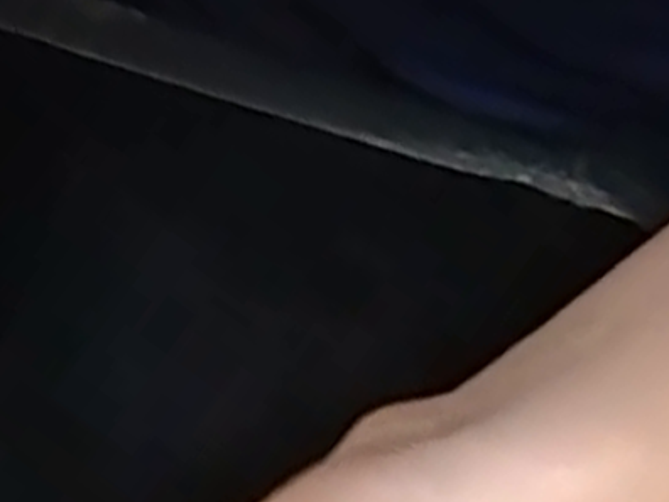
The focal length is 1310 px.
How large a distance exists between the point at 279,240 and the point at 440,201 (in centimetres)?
4.1

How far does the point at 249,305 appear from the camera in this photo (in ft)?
1.072

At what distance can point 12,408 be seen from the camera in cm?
31.9

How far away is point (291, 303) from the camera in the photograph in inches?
12.84

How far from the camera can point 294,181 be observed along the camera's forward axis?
13.15 inches

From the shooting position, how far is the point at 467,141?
0.342 meters

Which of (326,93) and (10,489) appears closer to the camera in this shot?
(10,489)

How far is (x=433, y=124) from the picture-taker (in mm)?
345

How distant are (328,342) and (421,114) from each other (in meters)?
0.068

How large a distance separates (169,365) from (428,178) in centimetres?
8.1

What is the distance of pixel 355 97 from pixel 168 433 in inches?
3.99

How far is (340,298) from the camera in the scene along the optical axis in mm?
326

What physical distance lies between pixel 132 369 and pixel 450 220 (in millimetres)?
88

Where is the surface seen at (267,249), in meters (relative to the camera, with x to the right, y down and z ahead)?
(-0.017, 0.000, 0.330)

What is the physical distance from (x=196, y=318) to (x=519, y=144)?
9.5 cm

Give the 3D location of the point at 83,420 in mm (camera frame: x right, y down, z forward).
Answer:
(-62, 42, 320)

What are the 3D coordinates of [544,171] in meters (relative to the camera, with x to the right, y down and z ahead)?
(0.053, -0.020, 0.338)

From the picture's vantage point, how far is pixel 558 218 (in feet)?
1.105

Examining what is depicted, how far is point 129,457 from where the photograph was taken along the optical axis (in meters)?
0.317

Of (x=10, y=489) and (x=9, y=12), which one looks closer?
(x=10, y=489)
